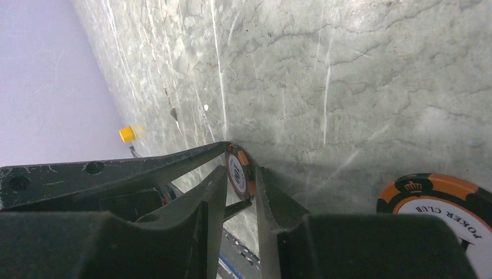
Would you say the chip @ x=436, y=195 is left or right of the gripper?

right

